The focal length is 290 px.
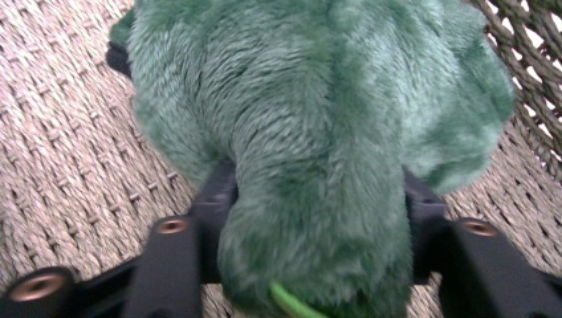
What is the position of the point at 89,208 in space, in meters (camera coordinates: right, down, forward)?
(-0.096, 0.025, 0.143)

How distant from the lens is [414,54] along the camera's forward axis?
85 millimetres

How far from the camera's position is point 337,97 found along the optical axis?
0.244 feet

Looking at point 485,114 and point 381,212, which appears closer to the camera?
point 381,212

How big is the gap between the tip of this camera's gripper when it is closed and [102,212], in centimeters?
10.4

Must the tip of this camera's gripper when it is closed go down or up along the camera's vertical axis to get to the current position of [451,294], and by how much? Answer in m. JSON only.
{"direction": "down", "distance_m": 0.024}

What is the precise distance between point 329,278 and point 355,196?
20 millimetres

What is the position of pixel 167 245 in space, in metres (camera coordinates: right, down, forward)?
(-0.025, 0.019, 0.063)

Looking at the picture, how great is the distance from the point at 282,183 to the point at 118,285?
44 millimetres

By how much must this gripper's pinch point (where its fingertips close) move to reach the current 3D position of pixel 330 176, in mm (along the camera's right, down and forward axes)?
(2, -3, -44)

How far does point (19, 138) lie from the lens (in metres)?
0.148

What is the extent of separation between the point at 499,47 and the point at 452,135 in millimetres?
87

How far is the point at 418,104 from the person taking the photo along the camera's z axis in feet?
0.280

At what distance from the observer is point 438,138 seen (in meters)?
0.092

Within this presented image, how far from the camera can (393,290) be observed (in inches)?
2.65

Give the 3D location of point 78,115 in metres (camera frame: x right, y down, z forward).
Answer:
(-0.108, -0.023, 0.152)

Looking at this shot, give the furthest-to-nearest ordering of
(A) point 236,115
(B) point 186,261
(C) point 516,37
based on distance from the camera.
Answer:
(C) point 516,37
(A) point 236,115
(B) point 186,261

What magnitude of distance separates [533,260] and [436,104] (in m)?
0.119

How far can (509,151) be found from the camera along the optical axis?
0.503ft

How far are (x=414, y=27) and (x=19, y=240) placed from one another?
0.626 ft

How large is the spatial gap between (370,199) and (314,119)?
24 mm

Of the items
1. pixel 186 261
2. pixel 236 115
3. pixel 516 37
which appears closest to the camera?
pixel 186 261

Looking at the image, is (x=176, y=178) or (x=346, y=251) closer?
(x=346, y=251)

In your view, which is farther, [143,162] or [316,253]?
[143,162]

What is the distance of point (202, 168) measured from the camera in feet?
0.308

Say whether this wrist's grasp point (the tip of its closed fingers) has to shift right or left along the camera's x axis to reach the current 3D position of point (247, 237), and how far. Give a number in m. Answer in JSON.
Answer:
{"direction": "left", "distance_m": 0.018}

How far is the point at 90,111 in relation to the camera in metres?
0.153
